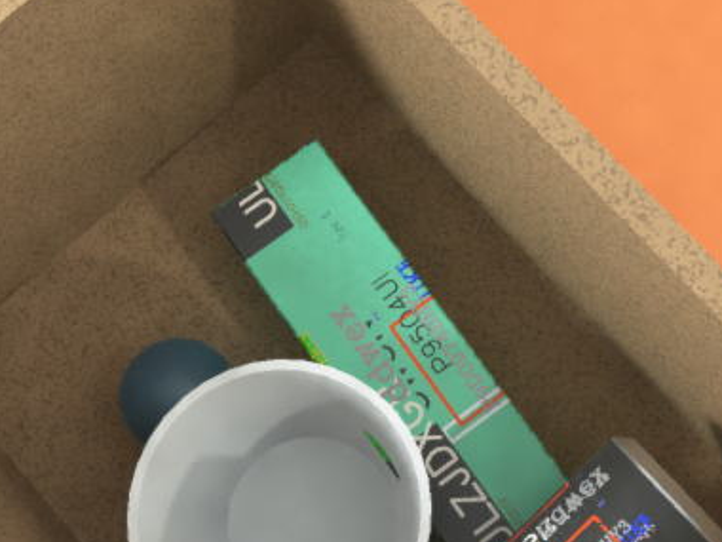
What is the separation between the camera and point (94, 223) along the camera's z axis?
585mm

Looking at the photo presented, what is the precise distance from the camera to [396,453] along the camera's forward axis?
19.88 inches

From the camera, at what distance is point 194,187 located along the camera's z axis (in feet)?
1.92

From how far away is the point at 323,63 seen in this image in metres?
0.59

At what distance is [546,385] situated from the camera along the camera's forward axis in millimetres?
558

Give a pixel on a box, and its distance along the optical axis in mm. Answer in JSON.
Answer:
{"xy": [392, 347], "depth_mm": 528}

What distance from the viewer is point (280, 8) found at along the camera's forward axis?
54.9cm

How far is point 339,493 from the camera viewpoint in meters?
0.55

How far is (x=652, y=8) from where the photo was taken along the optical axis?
0.58 m

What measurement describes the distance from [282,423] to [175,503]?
1.86 inches

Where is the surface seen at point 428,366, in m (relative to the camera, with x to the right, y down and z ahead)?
(0.022, 0.031, 0.526)

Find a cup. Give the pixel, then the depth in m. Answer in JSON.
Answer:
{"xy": [278, 516], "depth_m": 0.555}

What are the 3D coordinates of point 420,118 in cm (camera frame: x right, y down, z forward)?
(2.0, -5.1, 54.0)
